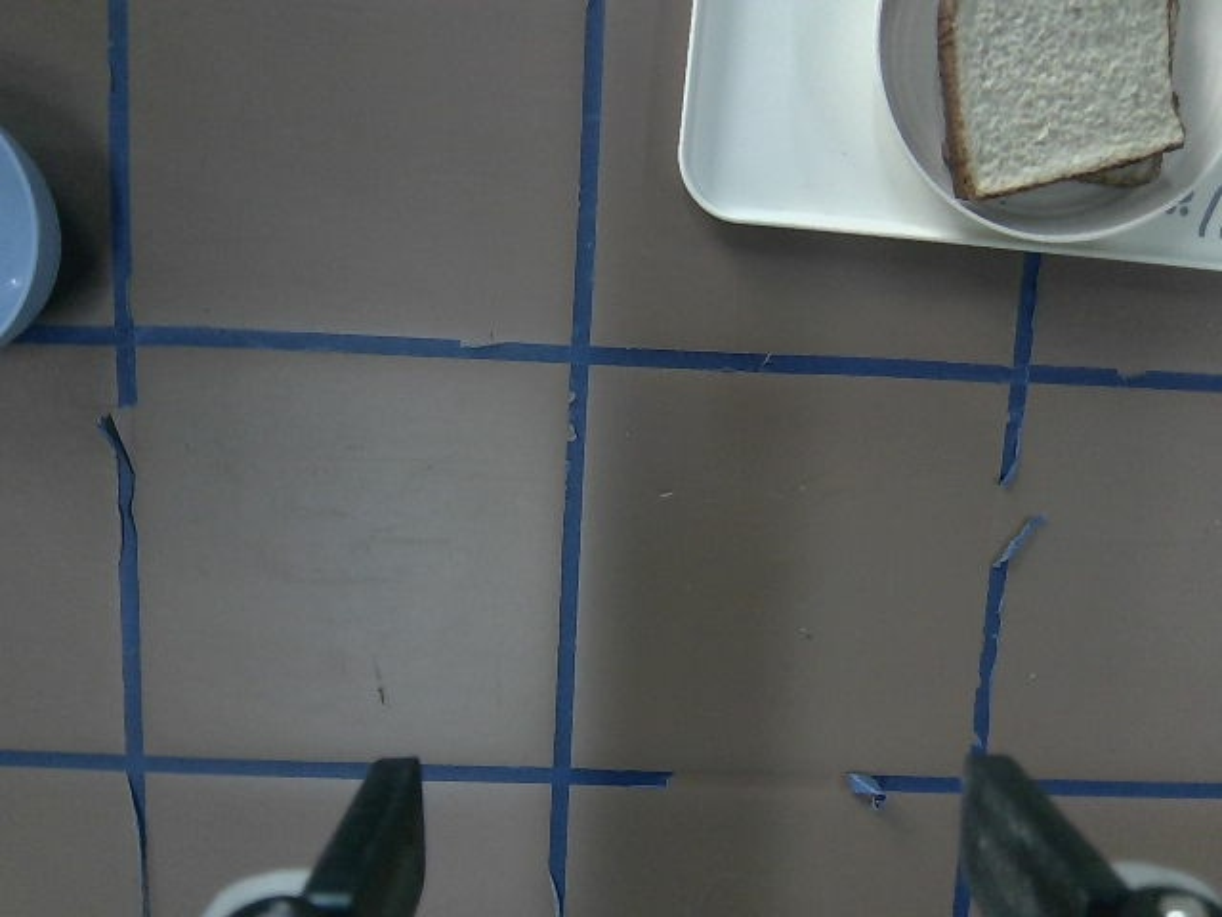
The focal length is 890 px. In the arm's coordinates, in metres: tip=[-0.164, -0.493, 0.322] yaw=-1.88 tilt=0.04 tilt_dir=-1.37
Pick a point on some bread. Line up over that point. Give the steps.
Bread: pixel (1058, 94)
Where the gripper would land: (620, 511)
Offset right in the image ≈ 0.216 m
Offset up in the image ≈ 0.207 m
Image right, in the arm's axes = (cos(yaw), sin(yaw)) = (cos(-1.88), sin(-1.88)) = (-0.304, -0.953)
Image up, in the arm's axes = (-sin(yaw), cos(yaw)) = (0.953, -0.304)
Move = offset right × image right + offset up × image up = 0.216 × (-0.304, -0.953) + 0.207 × (0.953, -0.304) = (0.132, -0.269) m
Target = tip + move = (-0.164, -0.493) + (0.132, -0.269) = (-0.032, -0.762) m
Distance to move = √(0.132² + (-0.269)²) = 0.300 m
Lined up before moving (within 0.02 m)? 0.300 ≥ 0.02, so no
